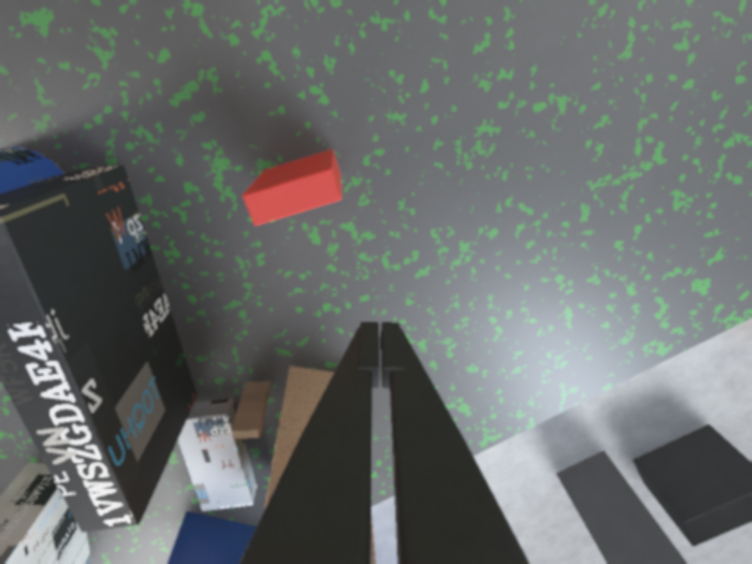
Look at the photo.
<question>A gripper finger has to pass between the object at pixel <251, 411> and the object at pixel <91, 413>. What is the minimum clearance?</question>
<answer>37mm</answer>
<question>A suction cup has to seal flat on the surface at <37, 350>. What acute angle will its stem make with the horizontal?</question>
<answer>90 degrees</answer>
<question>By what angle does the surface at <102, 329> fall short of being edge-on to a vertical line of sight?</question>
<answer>0 degrees</answer>
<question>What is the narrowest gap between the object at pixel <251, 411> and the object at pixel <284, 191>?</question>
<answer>141mm</answer>
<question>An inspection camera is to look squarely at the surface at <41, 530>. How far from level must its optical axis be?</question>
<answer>0 degrees</answer>
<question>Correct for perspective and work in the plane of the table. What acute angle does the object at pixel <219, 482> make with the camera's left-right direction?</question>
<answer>85 degrees</answer>
